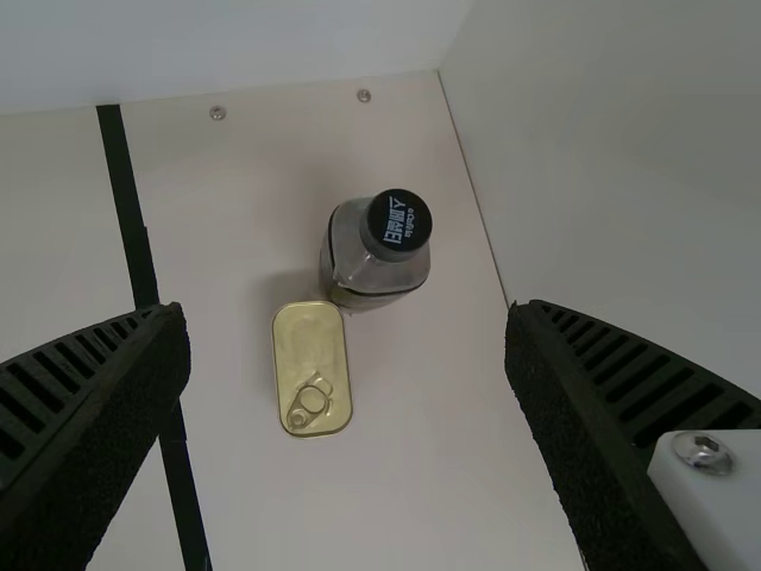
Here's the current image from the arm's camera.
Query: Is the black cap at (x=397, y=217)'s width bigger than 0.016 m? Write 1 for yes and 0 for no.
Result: 1
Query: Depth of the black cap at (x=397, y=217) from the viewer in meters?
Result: 0.264
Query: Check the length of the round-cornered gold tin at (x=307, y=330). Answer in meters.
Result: 0.100
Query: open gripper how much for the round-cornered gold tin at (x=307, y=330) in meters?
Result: 0.053
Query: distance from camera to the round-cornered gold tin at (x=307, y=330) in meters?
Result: 0.356
